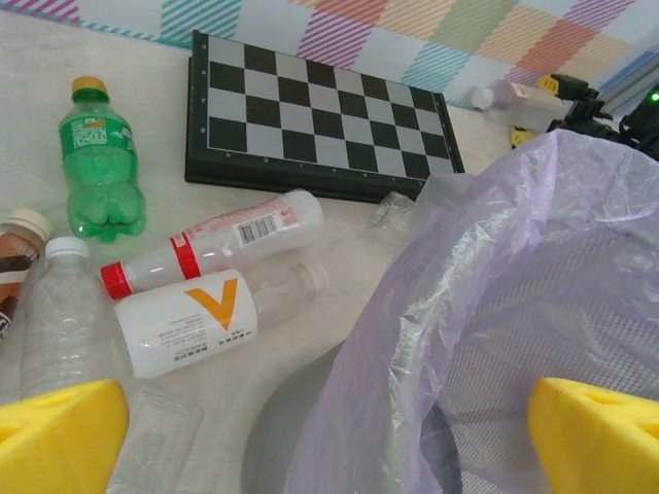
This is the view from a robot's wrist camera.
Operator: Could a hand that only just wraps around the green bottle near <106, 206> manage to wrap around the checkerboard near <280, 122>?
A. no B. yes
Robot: A. no
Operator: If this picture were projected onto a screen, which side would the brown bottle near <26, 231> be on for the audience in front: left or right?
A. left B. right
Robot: A. left
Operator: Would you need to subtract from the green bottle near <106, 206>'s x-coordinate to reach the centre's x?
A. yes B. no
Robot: B. no
